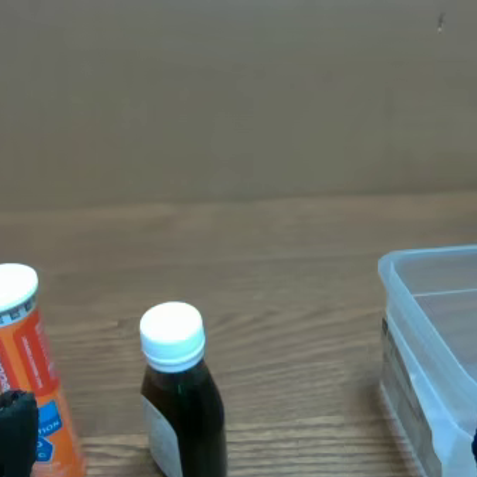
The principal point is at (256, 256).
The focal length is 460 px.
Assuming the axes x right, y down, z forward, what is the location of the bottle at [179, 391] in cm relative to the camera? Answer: (-3.6, 6.4, 21.8)
